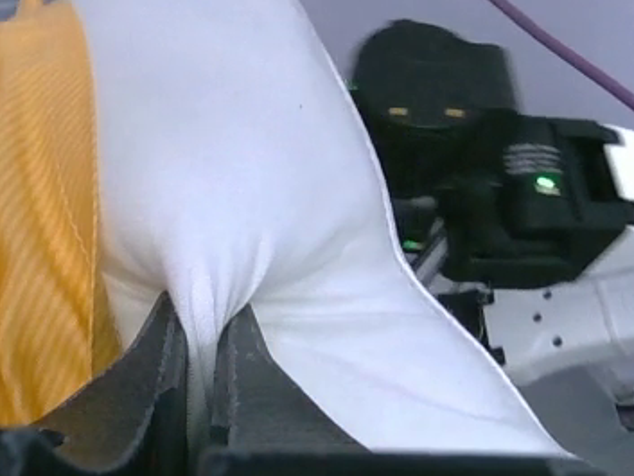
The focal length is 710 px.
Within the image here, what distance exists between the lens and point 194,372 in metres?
0.105

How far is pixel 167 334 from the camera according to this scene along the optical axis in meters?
0.116

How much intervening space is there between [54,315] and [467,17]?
2.227 ft

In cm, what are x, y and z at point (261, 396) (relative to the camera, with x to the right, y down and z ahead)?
(-0.7, 2.1, 9.2)

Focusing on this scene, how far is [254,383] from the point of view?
0.096 metres

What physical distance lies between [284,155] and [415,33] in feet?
0.501

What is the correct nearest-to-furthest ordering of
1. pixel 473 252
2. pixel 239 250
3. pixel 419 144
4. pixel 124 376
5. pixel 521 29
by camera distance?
pixel 124 376
pixel 239 250
pixel 419 144
pixel 473 252
pixel 521 29

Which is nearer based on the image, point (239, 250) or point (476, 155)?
point (239, 250)

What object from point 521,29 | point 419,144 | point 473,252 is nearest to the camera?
point 419,144

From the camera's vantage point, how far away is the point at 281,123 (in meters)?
0.168

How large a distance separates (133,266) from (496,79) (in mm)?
193

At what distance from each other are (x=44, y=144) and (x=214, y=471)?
5.44 inches

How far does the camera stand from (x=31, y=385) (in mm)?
138

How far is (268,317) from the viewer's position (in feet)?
0.521

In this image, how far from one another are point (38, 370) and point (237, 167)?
6.1 cm

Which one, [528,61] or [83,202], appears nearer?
[83,202]

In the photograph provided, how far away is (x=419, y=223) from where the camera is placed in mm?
344

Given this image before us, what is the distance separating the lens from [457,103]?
27.9 centimetres

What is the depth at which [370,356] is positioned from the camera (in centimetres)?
17.2

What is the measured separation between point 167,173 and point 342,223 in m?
0.045

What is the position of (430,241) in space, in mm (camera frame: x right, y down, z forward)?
(55, 2, 353)

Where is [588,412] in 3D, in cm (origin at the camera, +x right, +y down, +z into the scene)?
(30.0, 19.4, 81.6)

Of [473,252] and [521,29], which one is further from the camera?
[521,29]
